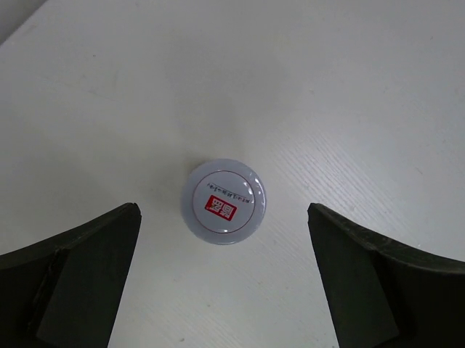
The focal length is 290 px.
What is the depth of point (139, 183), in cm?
28.6
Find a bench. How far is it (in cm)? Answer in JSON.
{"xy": [349, 87], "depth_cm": 30.1}
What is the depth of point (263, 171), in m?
0.296
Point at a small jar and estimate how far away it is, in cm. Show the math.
Location: (223, 202)
Edges: (223, 159), (223, 243)
Size in the image = 243 - 159 = 84 px
True size ≈ 5.9 cm
Depth = focal length · true size / size in the image = 290 · 5.9 / 84 = 20.4 cm
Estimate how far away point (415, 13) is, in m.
0.306
